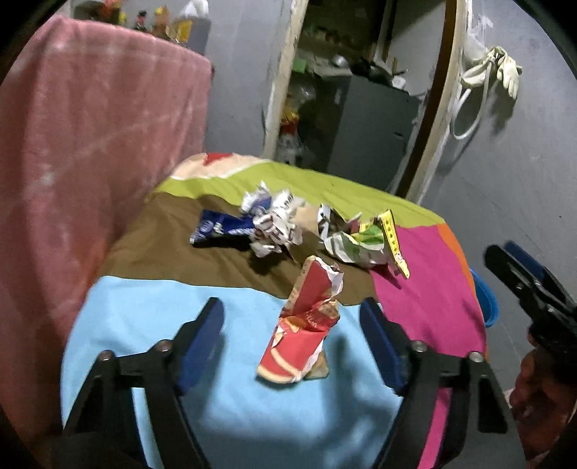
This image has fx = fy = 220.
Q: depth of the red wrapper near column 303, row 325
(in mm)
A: 143
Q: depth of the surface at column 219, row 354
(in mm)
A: 126
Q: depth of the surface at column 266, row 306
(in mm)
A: 158
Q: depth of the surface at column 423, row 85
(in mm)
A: 905
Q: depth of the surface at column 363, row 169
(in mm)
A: 1172
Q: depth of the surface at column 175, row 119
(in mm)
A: 331
